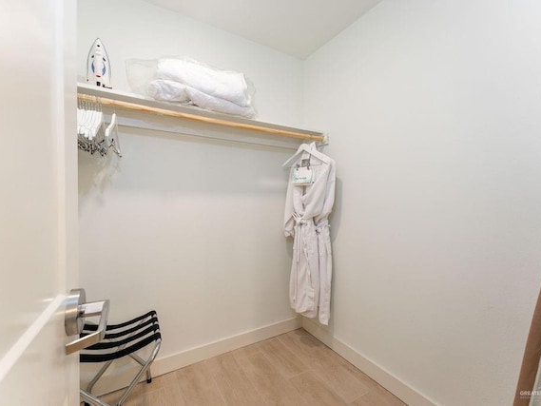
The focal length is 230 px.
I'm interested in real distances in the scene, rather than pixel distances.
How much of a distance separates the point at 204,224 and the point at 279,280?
2.59 ft

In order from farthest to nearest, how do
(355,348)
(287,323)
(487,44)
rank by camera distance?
(287,323) → (355,348) → (487,44)

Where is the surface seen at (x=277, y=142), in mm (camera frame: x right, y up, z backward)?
(51, 479, -1819)

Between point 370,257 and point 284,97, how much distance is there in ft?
4.63

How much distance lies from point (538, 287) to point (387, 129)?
0.98 metres

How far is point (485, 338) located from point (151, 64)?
2168 millimetres

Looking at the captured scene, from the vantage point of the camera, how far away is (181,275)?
1.54 meters

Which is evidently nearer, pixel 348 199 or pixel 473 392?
pixel 473 392

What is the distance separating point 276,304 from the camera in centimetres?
192

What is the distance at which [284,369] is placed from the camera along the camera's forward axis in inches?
60.7

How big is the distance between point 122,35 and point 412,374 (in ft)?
8.34

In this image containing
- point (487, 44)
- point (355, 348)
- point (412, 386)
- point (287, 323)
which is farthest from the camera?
point (287, 323)

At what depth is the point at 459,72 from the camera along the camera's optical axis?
110 cm

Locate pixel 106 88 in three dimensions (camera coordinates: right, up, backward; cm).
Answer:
(-80, 56, -112)

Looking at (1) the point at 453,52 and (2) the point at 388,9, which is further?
(2) the point at 388,9

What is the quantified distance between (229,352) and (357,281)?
1067 mm

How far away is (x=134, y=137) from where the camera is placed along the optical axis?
137 cm

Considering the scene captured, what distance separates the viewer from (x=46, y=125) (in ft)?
1.29

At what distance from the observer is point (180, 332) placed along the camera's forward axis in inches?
60.8

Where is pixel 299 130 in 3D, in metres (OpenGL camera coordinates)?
(0.22, 0.53, -1.71)

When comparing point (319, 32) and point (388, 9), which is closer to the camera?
point (388, 9)

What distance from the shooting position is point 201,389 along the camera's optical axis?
138 cm

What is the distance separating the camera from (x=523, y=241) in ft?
3.08
